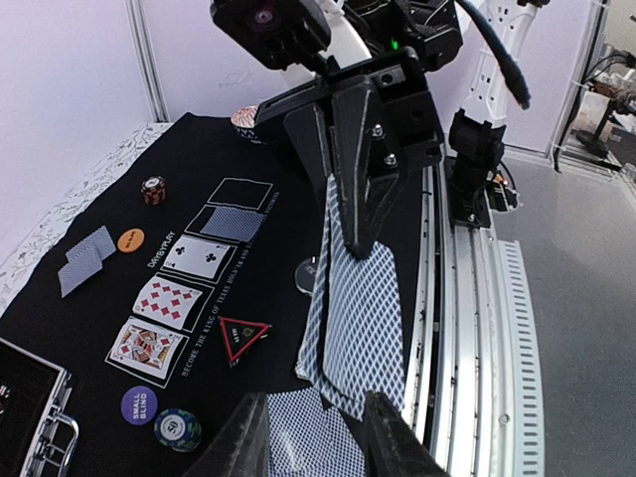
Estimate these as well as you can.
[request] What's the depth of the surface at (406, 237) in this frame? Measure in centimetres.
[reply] 48.2 cm
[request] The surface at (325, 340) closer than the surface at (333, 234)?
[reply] Yep
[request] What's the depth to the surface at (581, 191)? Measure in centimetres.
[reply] 56.9 cm
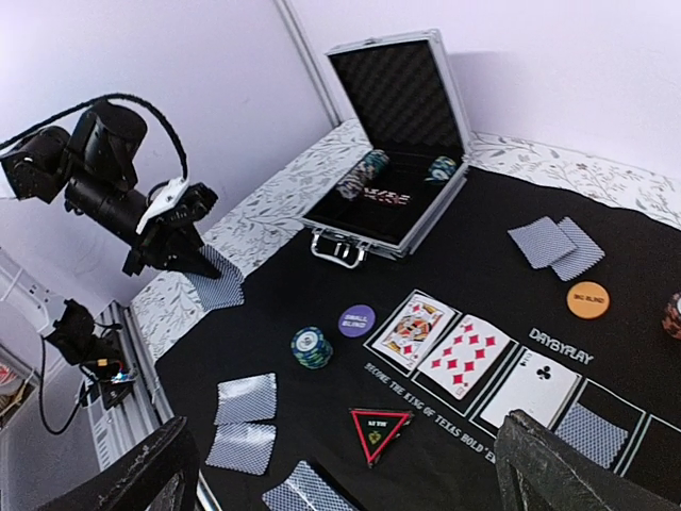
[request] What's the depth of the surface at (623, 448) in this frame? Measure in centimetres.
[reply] 21.7 cm
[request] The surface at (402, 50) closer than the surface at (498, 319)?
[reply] Nope
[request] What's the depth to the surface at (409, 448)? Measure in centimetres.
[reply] 30.5 cm
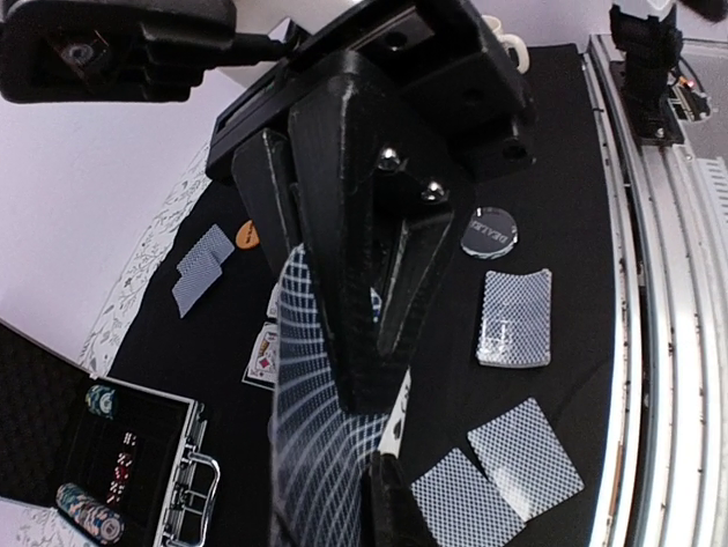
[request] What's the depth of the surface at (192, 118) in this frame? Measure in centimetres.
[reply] 71.5 cm
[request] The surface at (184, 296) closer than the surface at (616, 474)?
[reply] Nope
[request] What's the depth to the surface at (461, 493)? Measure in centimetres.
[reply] 26.1 cm
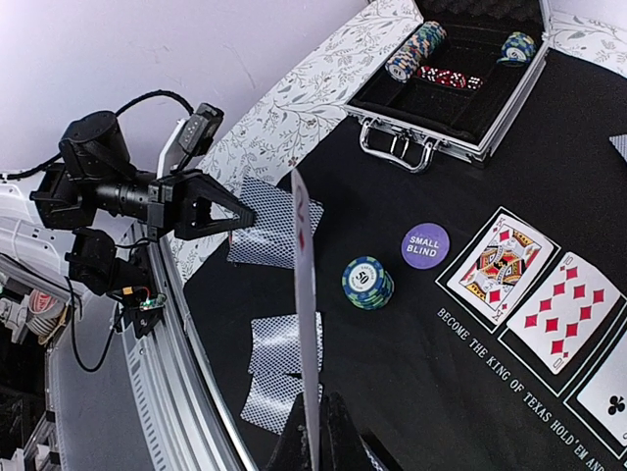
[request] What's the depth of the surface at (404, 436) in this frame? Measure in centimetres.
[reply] 23.0 cm
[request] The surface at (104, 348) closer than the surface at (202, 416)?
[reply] Nope
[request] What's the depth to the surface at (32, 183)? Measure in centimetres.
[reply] 30.1 cm
